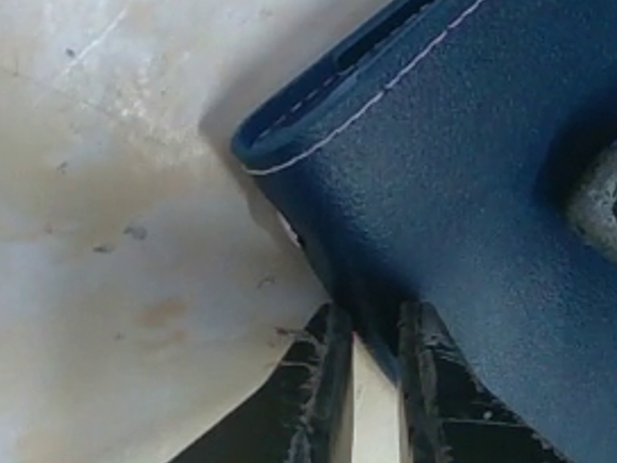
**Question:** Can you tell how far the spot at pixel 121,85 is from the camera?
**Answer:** 12.6 cm

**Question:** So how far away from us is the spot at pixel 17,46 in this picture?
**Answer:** 11.9 cm

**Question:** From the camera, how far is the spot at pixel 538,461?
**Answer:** 8.7 cm

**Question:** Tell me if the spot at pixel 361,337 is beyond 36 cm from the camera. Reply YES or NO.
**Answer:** NO

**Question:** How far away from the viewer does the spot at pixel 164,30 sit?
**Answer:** 12.7 cm

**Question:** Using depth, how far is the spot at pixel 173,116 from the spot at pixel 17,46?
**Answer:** 2.2 cm

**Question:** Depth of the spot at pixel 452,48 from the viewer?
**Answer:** 13.5 cm

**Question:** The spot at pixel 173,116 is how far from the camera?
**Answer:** 13.1 cm

